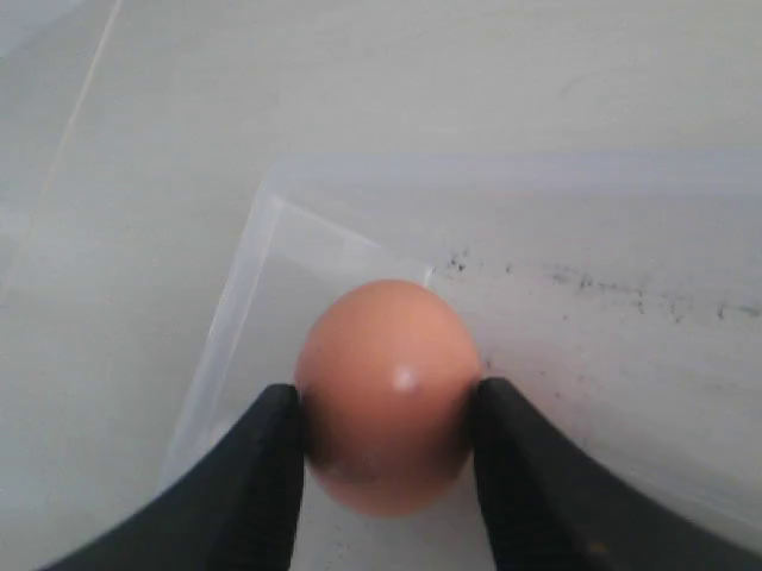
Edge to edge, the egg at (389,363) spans 3 cm.
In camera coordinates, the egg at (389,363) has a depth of 11 cm.
